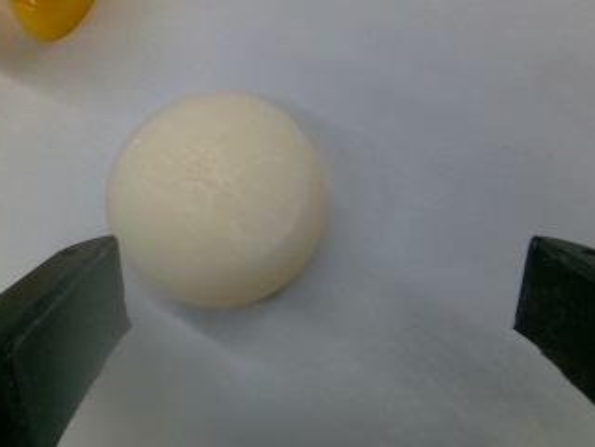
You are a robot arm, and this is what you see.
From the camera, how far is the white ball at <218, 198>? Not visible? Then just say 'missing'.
11.2 cm
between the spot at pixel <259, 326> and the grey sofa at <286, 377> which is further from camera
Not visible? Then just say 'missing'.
missing
